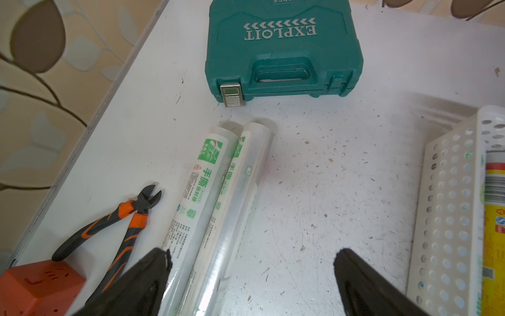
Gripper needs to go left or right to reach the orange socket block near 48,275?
left
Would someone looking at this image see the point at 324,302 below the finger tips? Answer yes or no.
yes
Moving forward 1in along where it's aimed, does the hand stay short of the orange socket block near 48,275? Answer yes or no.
yes
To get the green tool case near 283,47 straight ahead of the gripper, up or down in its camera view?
up
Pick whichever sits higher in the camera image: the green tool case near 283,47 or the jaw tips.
the green tool case near 283,47
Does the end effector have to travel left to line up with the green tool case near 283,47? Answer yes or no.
no
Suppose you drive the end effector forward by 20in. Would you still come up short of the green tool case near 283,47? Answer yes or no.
no
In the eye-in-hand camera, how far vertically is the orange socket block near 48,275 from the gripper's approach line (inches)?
down 5.5in
